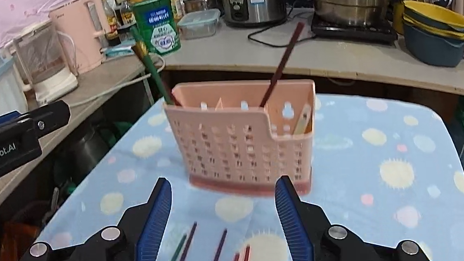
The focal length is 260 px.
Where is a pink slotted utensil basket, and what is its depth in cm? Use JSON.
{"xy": [246, 141], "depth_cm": 30.3}
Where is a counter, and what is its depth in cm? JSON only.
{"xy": [304, 54], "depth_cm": 65.0}
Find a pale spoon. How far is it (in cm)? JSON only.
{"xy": [304, 118], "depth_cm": 32.3}
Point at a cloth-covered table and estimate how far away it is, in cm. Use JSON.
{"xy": [407, 174], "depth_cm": 31.7}
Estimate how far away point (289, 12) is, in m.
1.014
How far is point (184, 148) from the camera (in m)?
0.355
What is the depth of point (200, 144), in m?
0.331
